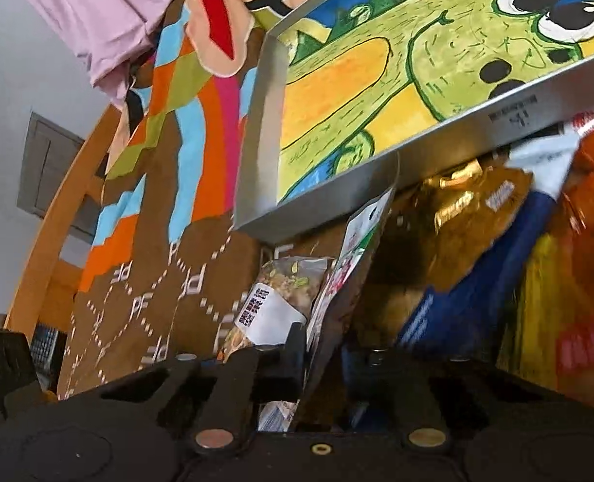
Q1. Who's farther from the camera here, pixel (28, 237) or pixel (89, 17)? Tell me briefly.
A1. That would be pixel (28, 237).

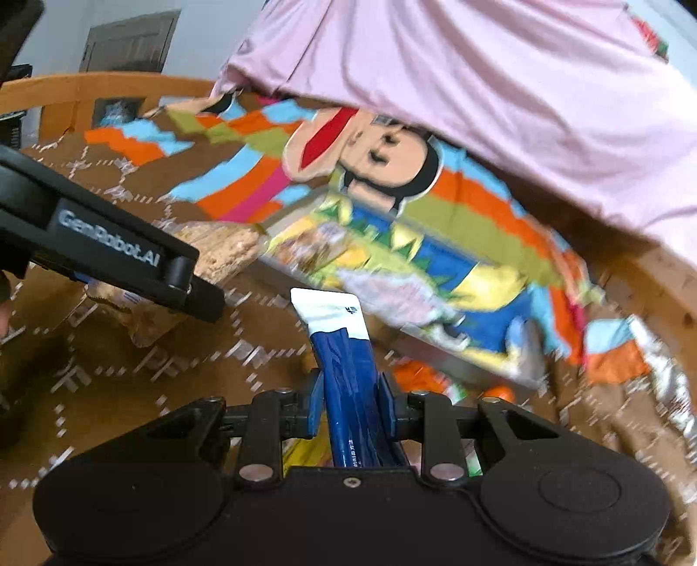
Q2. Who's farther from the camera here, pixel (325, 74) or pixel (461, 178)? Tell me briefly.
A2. That would be pixel (325, 74).

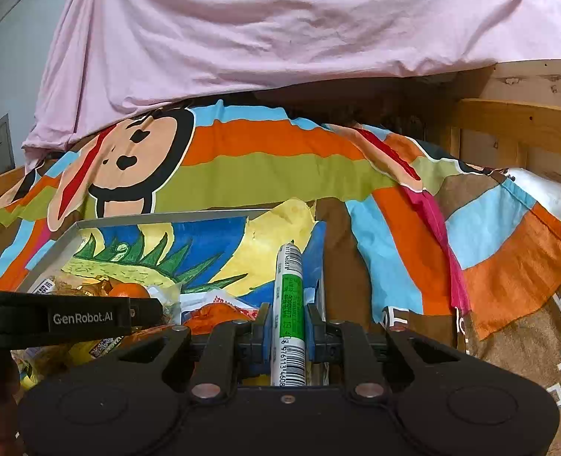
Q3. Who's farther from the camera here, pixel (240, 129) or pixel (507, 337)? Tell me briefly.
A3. That would be pixel (240, 129).

